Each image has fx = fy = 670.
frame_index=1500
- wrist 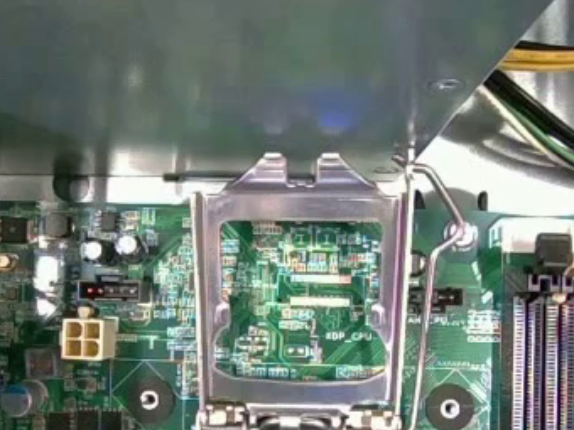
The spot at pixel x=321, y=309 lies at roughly 16.7 cm from the camera.
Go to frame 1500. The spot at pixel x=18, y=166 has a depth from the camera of 16.8 cm.
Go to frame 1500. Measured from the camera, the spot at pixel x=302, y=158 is 15.2 cm away.
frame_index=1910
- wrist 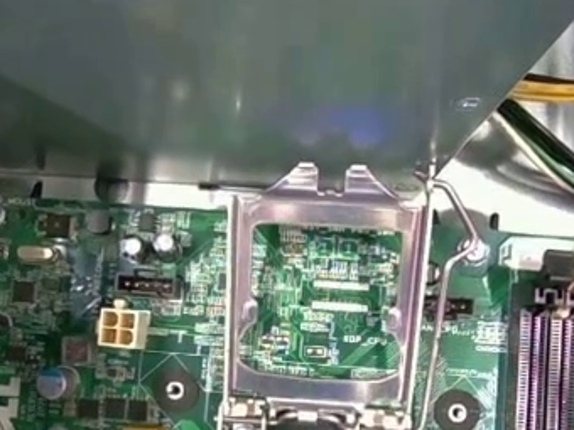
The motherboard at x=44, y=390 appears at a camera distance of 16.7 cm.
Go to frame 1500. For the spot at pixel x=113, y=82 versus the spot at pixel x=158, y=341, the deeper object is the spot at pixel x=158, y=341.
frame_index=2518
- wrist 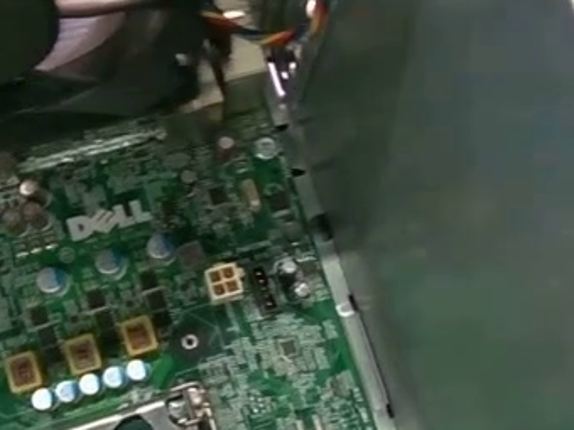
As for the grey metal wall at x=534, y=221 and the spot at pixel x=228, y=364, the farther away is the spot at pixel x=228, y=364.
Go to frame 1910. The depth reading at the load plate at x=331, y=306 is 17.9 cm.
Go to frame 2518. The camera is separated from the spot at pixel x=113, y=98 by 17.1 cm.
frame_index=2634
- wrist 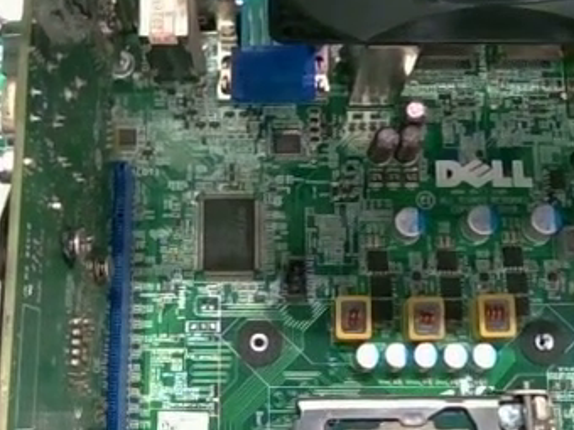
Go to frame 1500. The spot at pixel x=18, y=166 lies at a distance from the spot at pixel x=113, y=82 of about 7.3 cm.
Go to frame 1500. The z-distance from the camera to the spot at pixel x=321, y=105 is 11.8 cm.
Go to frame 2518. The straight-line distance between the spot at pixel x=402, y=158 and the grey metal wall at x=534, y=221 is 5.0 cm.
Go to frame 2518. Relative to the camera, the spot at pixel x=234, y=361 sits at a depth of 21.2 cm.
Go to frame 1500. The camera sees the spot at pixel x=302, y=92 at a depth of 11.1 cm.
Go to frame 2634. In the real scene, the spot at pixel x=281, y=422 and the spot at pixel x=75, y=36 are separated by 10.3 cm, point to point.
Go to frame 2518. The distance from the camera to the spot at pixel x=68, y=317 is 20.8 cm.
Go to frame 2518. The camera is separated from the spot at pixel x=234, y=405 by 20.8 cm.
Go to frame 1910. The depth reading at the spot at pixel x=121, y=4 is 9.4 cm.
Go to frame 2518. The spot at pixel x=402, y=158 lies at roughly 16.1 cm from the camera.
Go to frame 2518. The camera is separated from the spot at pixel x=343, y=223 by 22.0 cm.
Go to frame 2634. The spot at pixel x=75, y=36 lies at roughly 14.1 cm from the camera.
